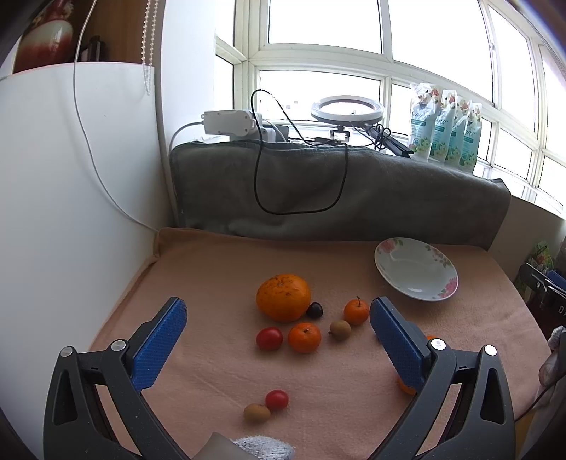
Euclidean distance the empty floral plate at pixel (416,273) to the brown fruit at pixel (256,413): 0.355 metres
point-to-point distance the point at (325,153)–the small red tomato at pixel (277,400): 0.369 metres
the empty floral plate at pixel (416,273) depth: 0.350 metres
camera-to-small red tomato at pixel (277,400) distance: 0.176 metres
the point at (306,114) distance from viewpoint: 1.010 metres
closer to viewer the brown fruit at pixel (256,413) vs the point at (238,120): the brown fruit at pixel (256,413)
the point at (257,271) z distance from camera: 0.374 metres
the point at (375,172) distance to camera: 0.347 metres
